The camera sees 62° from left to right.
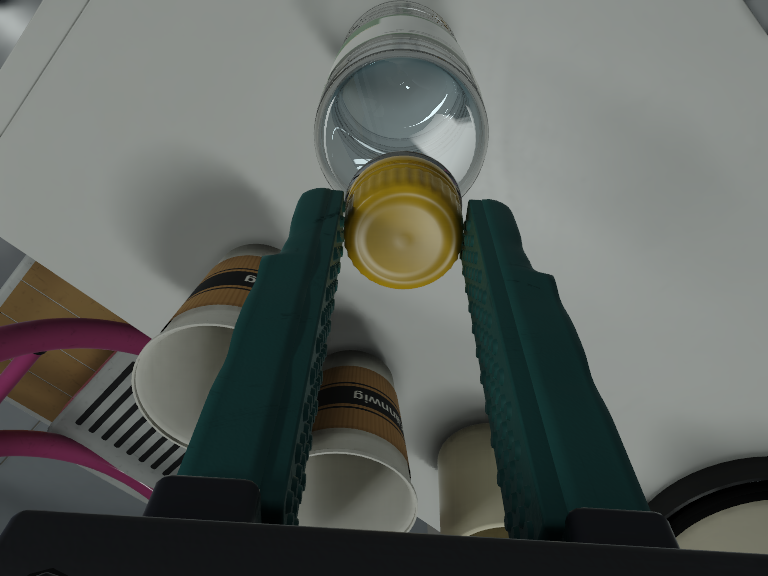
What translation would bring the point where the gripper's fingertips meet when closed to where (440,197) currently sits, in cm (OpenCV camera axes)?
(0.9, -0.5, -1.2)

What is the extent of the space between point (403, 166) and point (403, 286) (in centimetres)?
3.1

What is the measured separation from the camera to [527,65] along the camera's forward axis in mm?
346

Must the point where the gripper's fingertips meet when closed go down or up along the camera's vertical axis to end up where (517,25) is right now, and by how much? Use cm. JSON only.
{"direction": "up", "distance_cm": 12.2}

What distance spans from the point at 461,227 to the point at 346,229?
2.9 centimetres

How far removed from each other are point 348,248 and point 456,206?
29 millimetres

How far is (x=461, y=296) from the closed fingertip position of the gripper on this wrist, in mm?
262

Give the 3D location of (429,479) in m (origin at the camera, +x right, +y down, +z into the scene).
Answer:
(0.037, 0.155, 0.515)

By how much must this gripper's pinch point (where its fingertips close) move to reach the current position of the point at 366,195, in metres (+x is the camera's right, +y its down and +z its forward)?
(-0.010, -0.006, -0.012)

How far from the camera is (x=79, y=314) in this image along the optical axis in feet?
3.860

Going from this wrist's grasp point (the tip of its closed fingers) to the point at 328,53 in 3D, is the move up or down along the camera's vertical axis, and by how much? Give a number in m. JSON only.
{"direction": "up", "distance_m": 0.110}

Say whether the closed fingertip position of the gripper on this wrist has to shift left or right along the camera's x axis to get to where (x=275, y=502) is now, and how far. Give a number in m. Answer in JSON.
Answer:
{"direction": "left", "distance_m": 0.018}

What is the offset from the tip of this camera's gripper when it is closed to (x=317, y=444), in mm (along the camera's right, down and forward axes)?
(-43, 105, 189)

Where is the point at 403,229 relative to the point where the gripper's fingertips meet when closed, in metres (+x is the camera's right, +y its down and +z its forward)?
(0.000, 0.002, -0.008)

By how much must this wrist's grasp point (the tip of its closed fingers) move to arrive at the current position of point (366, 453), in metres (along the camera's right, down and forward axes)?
(-0.015, 0.108, 0.180)

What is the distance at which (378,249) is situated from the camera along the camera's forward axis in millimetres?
162

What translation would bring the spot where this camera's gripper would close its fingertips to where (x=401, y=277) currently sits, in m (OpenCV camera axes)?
(-0.001, 0.014, -0.001)

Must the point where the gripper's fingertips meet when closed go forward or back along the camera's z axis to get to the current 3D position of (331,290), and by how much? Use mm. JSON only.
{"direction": "back", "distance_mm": 39}

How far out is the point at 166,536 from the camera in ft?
0.198

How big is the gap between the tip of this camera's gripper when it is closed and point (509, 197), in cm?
23.3
